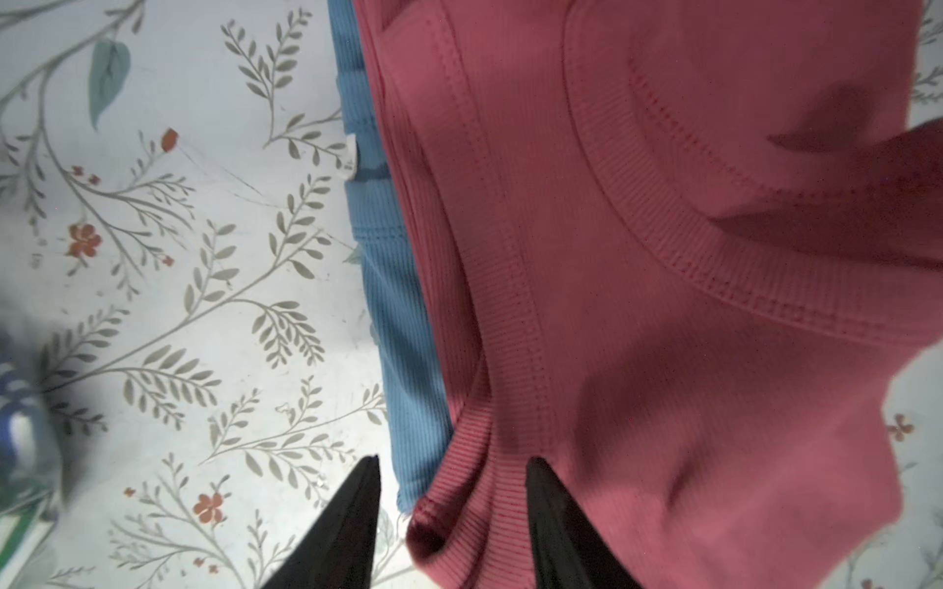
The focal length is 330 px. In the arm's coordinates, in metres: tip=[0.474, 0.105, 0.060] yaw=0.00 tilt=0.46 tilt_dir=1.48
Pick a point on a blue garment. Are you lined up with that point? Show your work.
Blue garment: pixel (420, 422)
Going straight down, the gripper lands at: (457, 446)
Error right in the picture ≈ -0.013 m
Error up in the picture ≈ 0.005 m
Picture right, in the arm's axes = (cos(yaw), sin(yaw)) = (cos(0.00), sin(0.00)) = (1.000, 0.000)
Picture up, in the arm's axes = (-sin(yaw), cos(yaw)) = (0.000, 1.000)
Move = error right × picture right + error up × picture up = -0.013 × (1.000, 0.000) + 0.005 × (0.000, 1.000) = (-0.013, 0.005) m
Target = tip + move = (0.474, 0.105) + (-0.013, 0.005) = (0.461, 0.110) m
Length of the move = √((-0.013)² + 0.005²) = 0.014 m
Lined up (within 0.02 m)? 0.014 < 0.02, so yes
